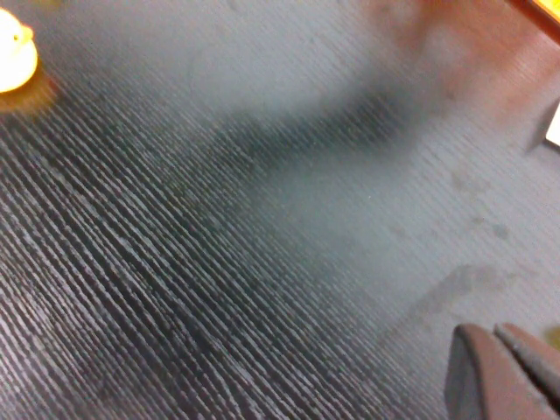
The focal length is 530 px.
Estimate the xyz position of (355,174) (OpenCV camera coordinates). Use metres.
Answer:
(0.050, -0.030, 0.342)

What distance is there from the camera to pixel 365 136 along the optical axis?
351mm

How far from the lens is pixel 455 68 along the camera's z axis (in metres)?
0.377

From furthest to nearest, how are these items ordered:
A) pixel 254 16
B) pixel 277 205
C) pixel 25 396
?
pixel 254 16 > pixel 277 205 > pixel 25 396

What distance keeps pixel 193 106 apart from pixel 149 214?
0.078 metres

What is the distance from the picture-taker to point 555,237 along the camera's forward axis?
345mm

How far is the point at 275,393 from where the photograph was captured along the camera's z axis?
295mm

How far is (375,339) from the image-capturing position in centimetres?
31.1

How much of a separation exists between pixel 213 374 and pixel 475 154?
22.1 centimetres

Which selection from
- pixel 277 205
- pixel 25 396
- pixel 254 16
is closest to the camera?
pixel 25 396

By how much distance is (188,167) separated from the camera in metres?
0.330

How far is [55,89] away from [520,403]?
0.328 metres

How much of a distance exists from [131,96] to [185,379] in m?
0.178

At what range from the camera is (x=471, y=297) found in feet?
1.068

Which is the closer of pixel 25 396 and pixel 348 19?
pixel 25 396

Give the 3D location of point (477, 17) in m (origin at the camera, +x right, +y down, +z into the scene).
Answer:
(0.146, -0.149, 0.393)

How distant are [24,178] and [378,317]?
0.224m

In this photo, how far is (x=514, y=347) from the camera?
0.335 ft

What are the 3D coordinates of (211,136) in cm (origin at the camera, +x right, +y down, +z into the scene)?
(-4.3, -5.5, 33.8)

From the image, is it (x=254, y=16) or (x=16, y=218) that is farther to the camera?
(x=254, y=16)

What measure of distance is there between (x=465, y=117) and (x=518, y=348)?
0.292m

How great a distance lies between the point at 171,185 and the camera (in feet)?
1.066

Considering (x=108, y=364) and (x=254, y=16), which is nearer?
(x=108, y=364)
